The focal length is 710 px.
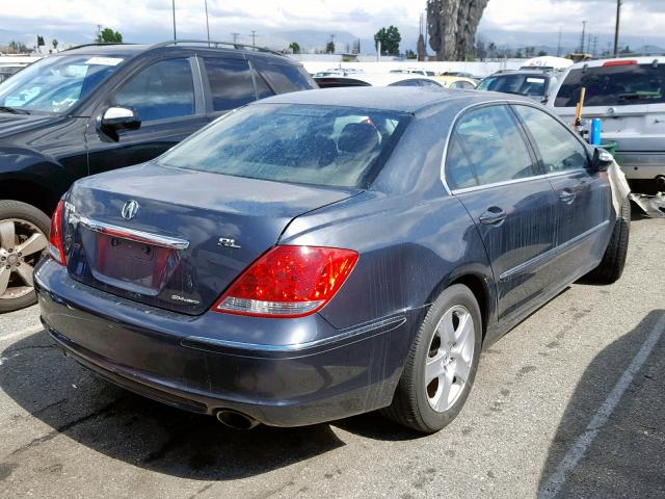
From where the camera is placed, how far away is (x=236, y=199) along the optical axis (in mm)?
2854

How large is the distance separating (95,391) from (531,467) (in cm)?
220

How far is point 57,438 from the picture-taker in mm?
3227

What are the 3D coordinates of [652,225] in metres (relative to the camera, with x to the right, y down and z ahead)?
(3.73, -0.29, 8.26)

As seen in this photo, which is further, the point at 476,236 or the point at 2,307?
the point at 2,307

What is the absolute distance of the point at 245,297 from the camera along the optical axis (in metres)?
2.61

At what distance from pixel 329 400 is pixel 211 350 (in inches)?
19.9

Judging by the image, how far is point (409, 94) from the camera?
3.91 m

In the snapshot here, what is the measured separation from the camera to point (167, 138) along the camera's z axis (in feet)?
18.3

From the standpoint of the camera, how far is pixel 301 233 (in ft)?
8.60

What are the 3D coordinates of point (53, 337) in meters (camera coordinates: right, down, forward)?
(-1.28, 0.40, 3.24)

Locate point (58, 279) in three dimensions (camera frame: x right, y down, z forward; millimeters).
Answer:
(-1224, 132, 3162)

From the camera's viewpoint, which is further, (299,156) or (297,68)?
(297,68)

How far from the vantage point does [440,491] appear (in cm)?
288

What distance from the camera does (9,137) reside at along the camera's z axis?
474 cm

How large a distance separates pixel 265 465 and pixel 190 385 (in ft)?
2.02

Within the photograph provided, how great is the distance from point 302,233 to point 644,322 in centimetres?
327

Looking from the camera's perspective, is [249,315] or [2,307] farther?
[2,307]

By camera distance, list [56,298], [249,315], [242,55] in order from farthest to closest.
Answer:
[242,55] → [56,298] → [249,315]

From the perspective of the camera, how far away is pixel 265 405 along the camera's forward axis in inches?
103

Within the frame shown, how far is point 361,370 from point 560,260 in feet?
6.82

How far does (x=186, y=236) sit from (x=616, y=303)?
12.5 ft

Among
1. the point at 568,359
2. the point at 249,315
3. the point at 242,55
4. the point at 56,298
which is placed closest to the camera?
the point at 249,315
